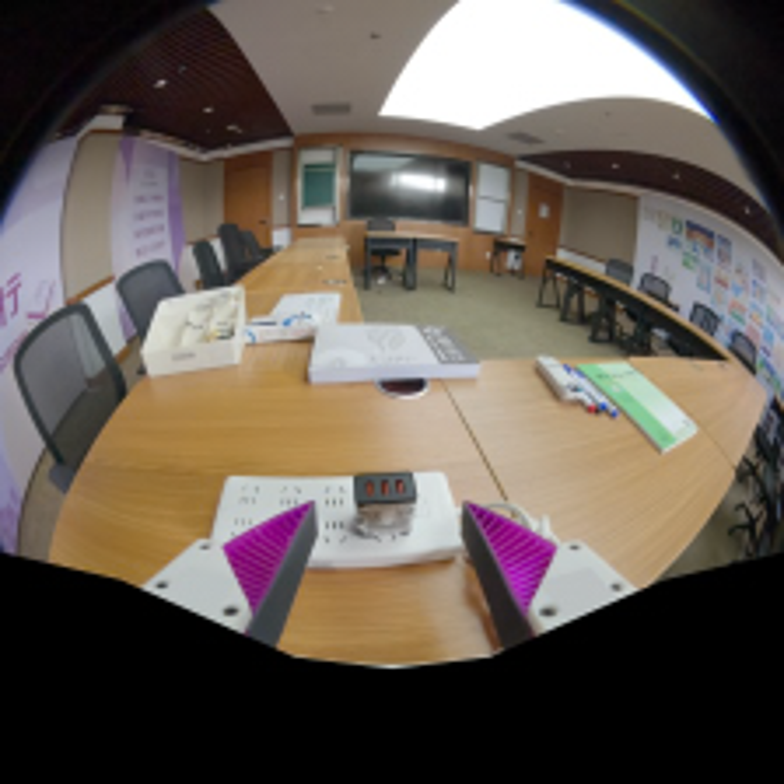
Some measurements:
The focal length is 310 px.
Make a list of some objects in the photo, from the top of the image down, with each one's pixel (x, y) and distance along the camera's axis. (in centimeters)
1. black television screen: [390, 187], 454.3 cm
2. wooden door: [246, 190], 409.9 cm
3. wooden door: [544, 194], 505.5 cm
4. black desk: [407, 243], 351.1 cm
5. black office chair: [253, 246], 275.0 cm
6. black office chair: [236, 253], 206.1 cm
7. black office chair: [208, 267], 152.5 cm
8. black office chair: [379, 271], 440.4 cm
9. black office chair: [621, 271], 330.2 cm
10. white storage box: [204, 330], 50.9 cm
11. thick white book: [341, 355], 50.7 cm
12. white power strip: [246, 502], 24.7 cm
13. white power strip: [575, 582], 6.7 cm

